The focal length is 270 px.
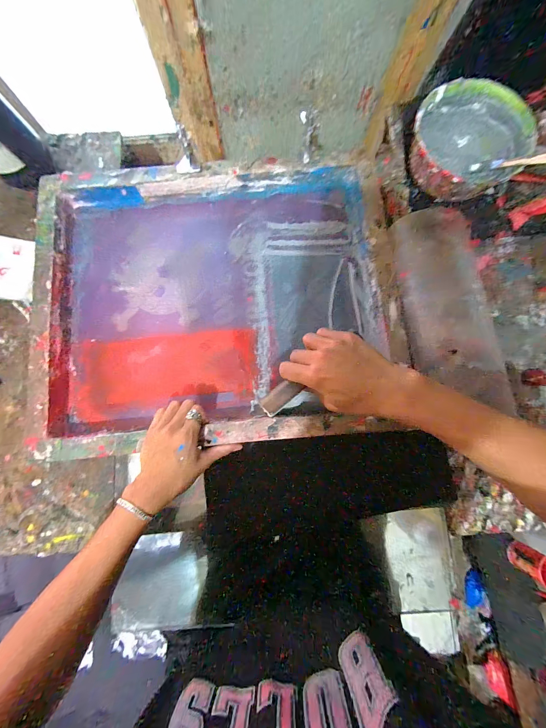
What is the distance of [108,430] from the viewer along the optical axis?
422 millimetres

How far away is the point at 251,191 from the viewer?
1.600 feet

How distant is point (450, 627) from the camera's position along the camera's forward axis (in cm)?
93.5

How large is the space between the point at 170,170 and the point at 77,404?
1.356 ft

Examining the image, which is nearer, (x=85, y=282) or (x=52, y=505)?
(x=52, y=505)

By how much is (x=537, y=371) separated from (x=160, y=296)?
0.629 metres

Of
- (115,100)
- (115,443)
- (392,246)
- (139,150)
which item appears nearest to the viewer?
(115,443)

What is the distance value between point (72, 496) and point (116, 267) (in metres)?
0.378

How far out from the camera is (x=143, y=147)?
0.629 meters

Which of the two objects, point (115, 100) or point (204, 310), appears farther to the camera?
point (115, 100)

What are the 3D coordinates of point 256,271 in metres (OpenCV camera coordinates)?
(-0.028, -0.159, 0.465)

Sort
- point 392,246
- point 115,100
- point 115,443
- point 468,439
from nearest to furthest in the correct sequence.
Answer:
point 468,439, point 115,443, point 392,246, point 115,100

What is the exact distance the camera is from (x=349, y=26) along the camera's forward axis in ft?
1.315

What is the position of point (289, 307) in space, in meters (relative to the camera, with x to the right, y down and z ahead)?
(0.027, -0.095, 0.455)

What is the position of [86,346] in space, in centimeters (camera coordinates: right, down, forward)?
(-30.4, -2.9, 44.5)

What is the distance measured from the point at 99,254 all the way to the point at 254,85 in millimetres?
394

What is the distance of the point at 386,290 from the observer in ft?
1.370

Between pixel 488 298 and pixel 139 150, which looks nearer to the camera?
pixel 488 298

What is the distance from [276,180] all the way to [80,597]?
24.94 inches

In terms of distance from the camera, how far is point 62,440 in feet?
1.261

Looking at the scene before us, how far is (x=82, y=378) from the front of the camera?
43.4 centimetres

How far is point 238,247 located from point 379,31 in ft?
1.230

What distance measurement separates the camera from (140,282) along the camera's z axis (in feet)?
1.534
